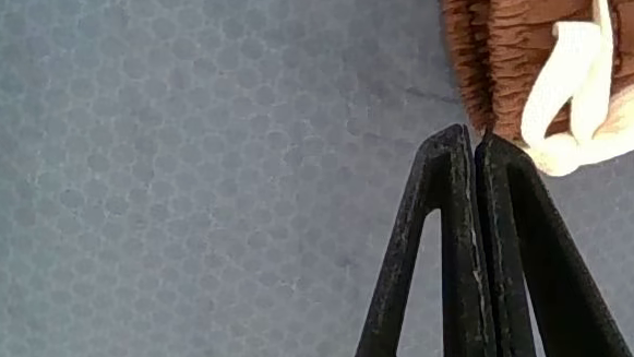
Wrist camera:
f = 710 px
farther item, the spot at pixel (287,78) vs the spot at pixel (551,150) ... spot at pixel (287,78)
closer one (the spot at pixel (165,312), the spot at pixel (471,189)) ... spot at pixel (471,189)
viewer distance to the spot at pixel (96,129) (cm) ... 22.7
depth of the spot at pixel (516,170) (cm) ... 11.0
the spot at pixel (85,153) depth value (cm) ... 22.9
